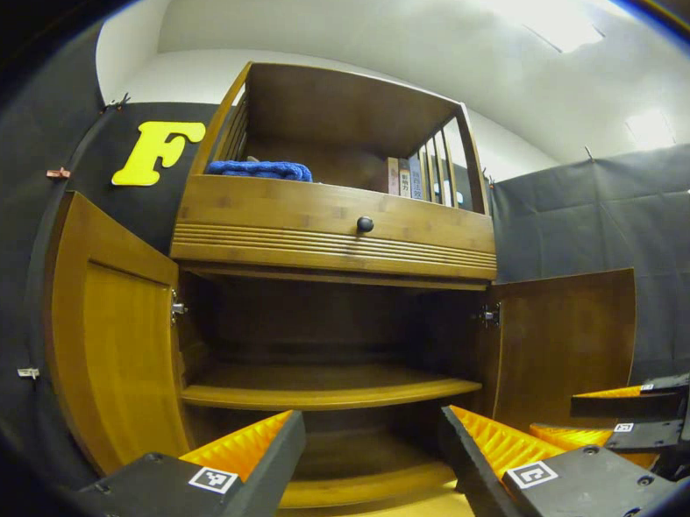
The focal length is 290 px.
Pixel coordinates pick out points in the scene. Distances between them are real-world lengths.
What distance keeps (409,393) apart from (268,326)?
451mm

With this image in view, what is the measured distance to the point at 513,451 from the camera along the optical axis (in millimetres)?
72

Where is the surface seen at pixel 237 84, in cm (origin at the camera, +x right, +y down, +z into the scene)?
(-25.7, -46.3, 50.0)

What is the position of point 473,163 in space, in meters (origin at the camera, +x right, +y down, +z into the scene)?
(0.314, -0.276, 0.611)

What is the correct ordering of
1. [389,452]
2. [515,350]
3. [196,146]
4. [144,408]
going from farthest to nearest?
[196,146] → [389,452] → [515,350] → [144,408]

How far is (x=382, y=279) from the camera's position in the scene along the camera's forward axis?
1.448ft

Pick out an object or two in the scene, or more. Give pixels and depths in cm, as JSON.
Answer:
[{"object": "shelf", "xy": [323, 391], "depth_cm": 44.2}]

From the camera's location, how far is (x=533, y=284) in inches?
15.47

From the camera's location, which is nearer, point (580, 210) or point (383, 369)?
point (383, 369)

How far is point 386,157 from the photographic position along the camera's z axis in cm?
98.9

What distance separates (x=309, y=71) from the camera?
1.906 ft

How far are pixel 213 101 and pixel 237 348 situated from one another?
1.088m

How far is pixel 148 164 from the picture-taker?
73.2 cm

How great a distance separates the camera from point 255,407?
34.7 cm

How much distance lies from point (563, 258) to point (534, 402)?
3.473 feet

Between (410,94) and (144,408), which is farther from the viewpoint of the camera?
(410,94)

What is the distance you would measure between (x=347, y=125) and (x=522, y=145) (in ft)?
7.996

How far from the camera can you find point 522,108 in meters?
1.910
